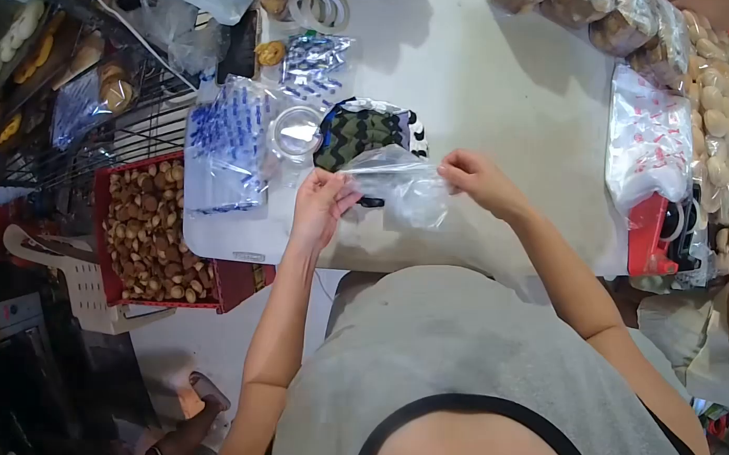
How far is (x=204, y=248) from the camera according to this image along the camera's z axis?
532mm

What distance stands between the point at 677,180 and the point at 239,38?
33.22 inches

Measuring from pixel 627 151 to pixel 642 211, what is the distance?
0.422ft

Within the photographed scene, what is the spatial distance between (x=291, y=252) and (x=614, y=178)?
0.582 metres

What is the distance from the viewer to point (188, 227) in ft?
1.742

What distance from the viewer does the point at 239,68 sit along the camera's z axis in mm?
505

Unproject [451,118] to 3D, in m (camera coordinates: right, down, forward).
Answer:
(0.147, -0.189, 0.519)

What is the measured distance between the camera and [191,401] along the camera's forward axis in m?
1.316

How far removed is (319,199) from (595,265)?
522 mm

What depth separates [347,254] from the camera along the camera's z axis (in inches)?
20.79

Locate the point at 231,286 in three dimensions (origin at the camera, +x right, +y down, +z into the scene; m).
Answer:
(-0.372, 0.161, 0.827)

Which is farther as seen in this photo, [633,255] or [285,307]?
[633,255]

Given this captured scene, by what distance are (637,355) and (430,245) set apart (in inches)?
13.53

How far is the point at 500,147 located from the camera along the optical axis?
20.11 inches

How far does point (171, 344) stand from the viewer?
1.326 metres

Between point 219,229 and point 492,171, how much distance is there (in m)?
0.449

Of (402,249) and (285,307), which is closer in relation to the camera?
(285,307)

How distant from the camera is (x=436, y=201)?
0.407m

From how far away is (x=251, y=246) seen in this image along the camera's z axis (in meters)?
0.533

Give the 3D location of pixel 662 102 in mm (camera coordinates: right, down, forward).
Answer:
(639, -278, 429)
